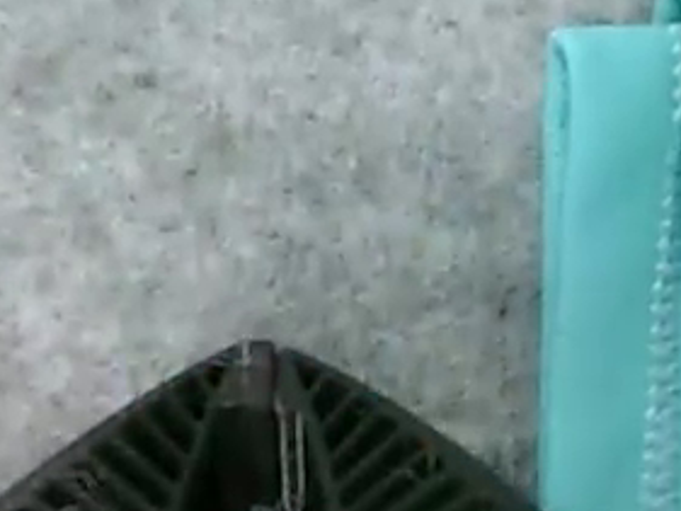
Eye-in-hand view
Operator: Depth estimate for pixel (604, 262), please. No need to be exact.
Robot: 0.12 m
Operator: What distance separates pixel (110, 303) from the camera? No need to be exact.
Robot: 0.13 m
Operator: What distance separates pixel (401, 202) from the camera? No need to be exact.
Robot: 0.13 m
Operator: Pixel (323, 386) and pixel (119, 139): distance? No need to be exact.
Robot: 0.04 m
Operator: How much distance lies between pixel (127, 47) and pixel (110, 303), point to point? No need to be exact.
Robot: 0.03 m
Operator: What depth would a depth sensor at the camera report for pixel (119, 139)? No need to be exact.
Robot: 0.12 m
Operator: So how far away from us is pixel (323, 386) in this picture? No need to be exact.
Robot: 0.11 m
